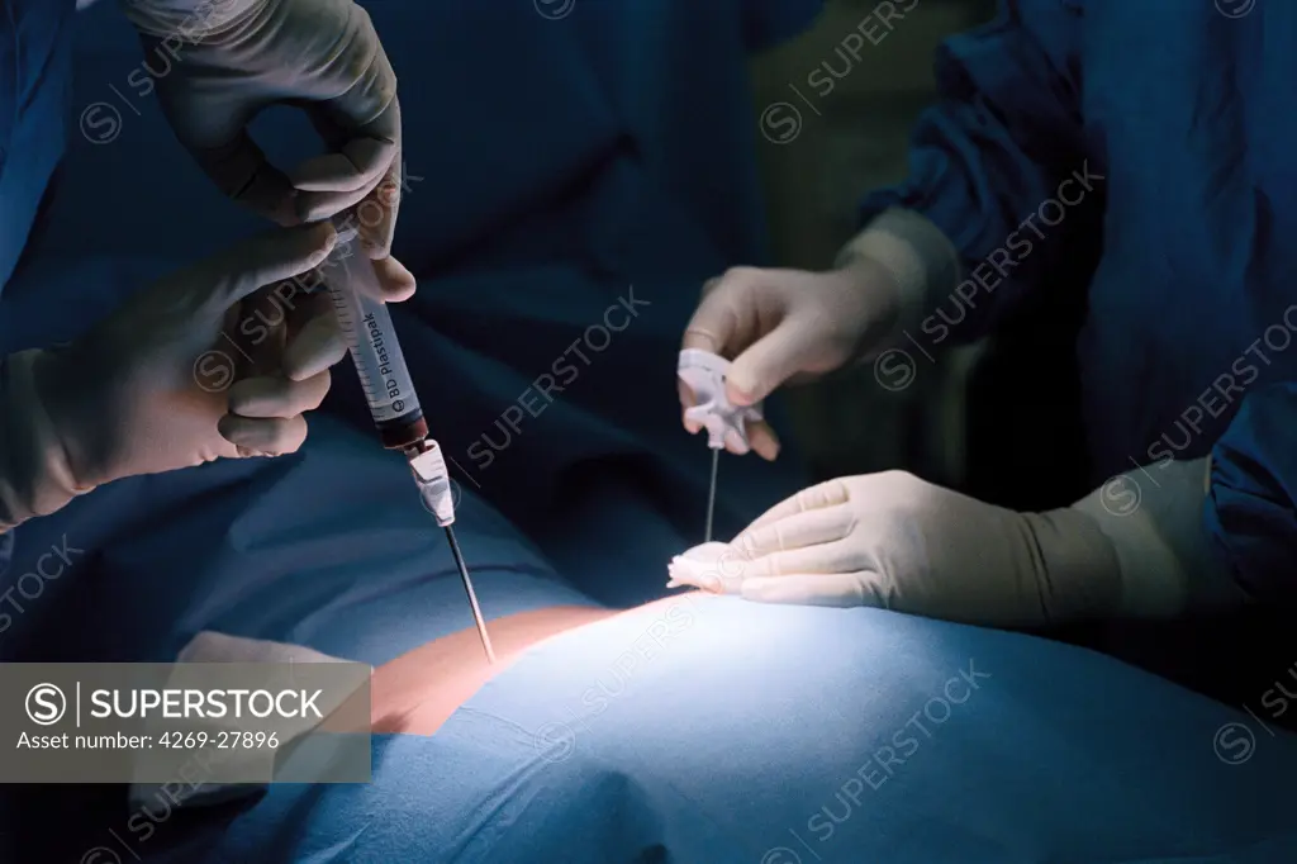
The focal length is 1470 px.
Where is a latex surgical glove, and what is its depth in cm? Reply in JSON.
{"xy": [973, 550], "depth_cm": 67.0}
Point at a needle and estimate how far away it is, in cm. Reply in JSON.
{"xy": [471, 594], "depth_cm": 63.6}
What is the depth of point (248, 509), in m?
0.697
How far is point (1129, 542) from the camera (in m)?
0.677
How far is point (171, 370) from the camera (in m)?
0.592
